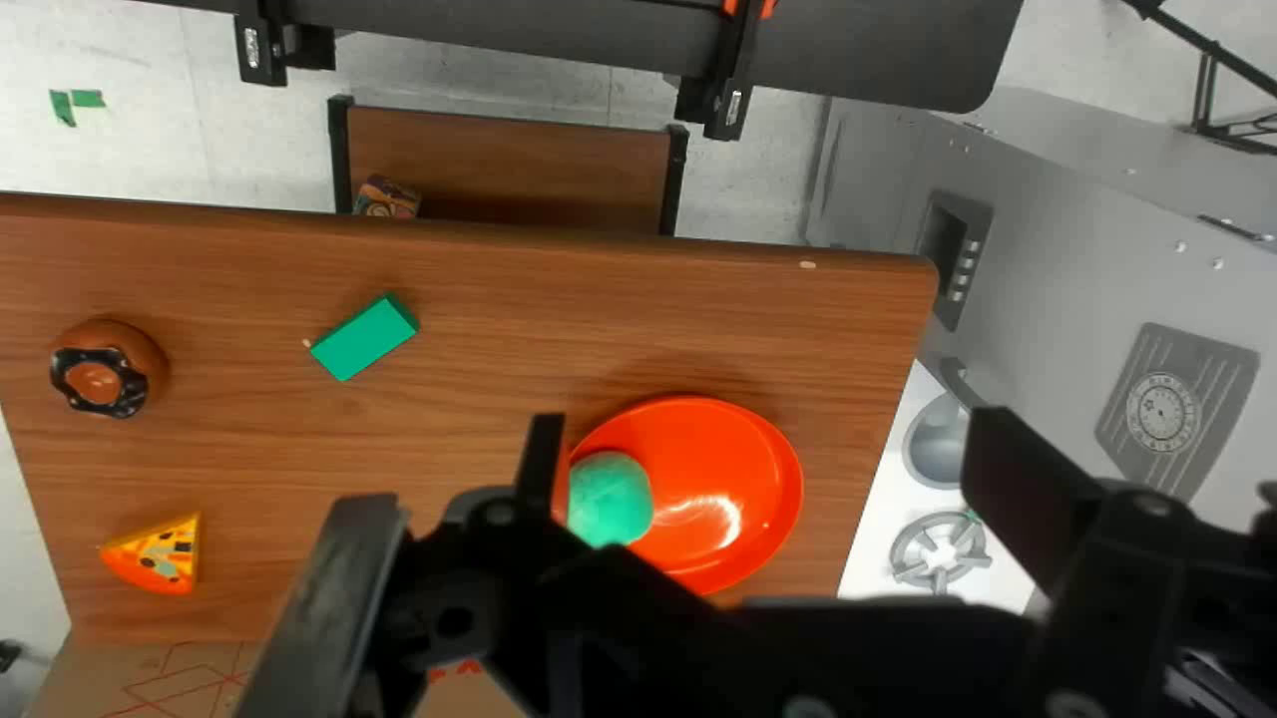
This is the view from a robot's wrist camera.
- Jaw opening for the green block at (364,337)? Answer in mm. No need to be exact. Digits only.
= 29
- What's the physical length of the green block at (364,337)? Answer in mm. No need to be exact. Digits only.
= 66
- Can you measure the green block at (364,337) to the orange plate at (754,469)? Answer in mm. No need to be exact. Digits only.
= 281
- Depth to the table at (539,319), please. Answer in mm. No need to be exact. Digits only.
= 464
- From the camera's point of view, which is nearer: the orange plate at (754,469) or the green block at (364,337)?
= green block
